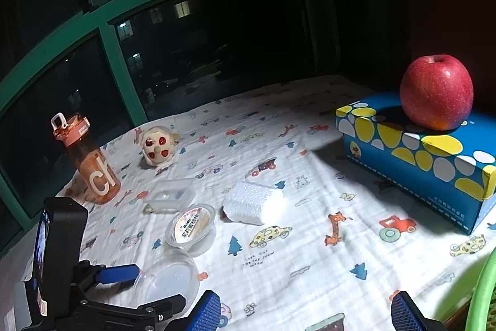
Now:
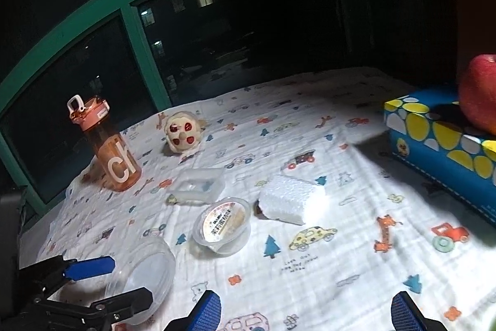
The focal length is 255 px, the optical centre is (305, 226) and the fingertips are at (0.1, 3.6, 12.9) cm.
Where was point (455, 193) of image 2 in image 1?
[404, 188]
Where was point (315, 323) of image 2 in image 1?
[270, 309]
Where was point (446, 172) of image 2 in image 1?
[393, 169]
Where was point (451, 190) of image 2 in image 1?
[400, 185]
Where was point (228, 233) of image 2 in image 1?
[196, 235]
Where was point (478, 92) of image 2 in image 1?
[415, 92]
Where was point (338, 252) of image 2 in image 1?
[292, 247]
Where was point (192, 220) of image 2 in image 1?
[165, 226]
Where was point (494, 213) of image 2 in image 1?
[441, 204]
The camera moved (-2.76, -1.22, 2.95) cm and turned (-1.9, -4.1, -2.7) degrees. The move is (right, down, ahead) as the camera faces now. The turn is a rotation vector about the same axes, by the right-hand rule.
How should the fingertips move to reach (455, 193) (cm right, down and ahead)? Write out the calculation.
Same point in image 1: (404, 188)
Lens distortion: too large to triangulate
Depth ≈ 25.8 cm
Right of the camera ≈ 17.4 cm
Down from the camera ≈ -3.9 cm
From the fingertips = (right, down, depth) − fingertips = (17.4, -3.9, 25.8) − (0.1, 3.6, 12.9) = (17.3, -7.5, 12.9) cm
Between the fingers? no
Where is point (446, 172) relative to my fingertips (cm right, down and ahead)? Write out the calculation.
Same point in image 1: (393, 169)
Lens distortion: too large to triangulate
Depth ≈ 25.3 cm
Right of the camera ≈ 16.0 cm
Down from the camera ≈ -6.1 cm
From the fingertips = (right, down, depth) − fingertips = (16.0, -6.1, 25.3) − (0.1, 3.6, 12.9) = (15.9, -9.7, 12.4) cm
Between the fingers? no
